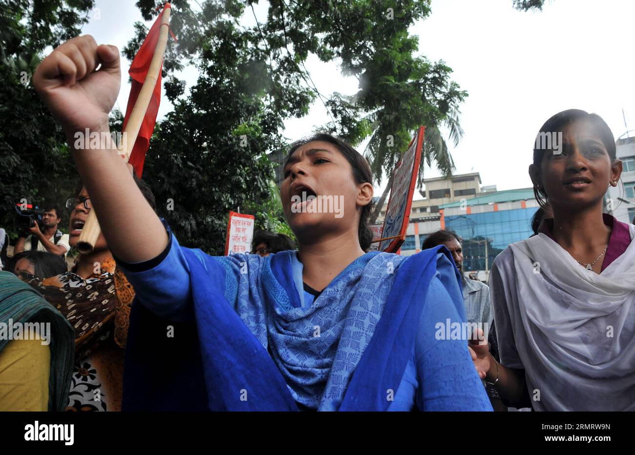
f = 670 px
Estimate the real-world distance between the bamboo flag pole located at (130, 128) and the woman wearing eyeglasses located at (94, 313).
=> 50.6 cm
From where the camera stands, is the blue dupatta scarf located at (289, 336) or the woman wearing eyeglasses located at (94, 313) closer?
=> the blue dupatta scarf
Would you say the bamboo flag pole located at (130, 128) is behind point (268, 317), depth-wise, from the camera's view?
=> yes
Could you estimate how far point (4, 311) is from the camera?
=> 150.4 cm
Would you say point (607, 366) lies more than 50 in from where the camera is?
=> yes
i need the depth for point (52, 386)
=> 157.7 cm
